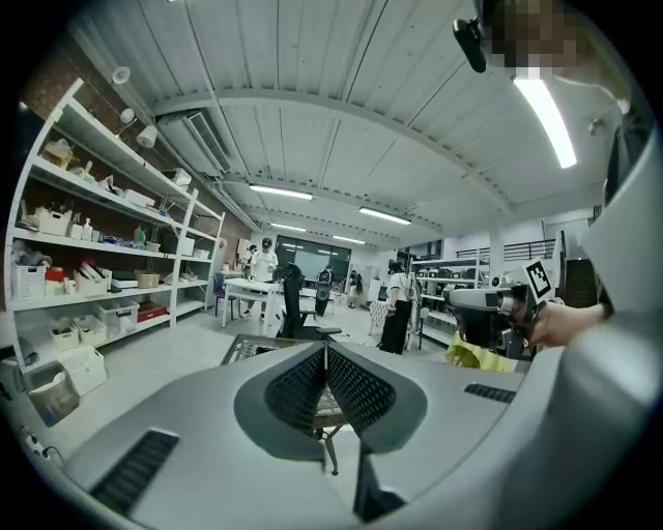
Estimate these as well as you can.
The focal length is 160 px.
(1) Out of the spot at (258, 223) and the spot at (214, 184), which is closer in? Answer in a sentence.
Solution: The spot at (214, 184) is closest.
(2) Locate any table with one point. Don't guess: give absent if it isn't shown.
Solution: (243, 350)
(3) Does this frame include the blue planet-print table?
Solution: no
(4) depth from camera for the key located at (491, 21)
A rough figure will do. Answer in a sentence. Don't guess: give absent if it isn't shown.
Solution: absent
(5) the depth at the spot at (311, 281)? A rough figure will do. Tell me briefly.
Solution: Close to 5.2 m.
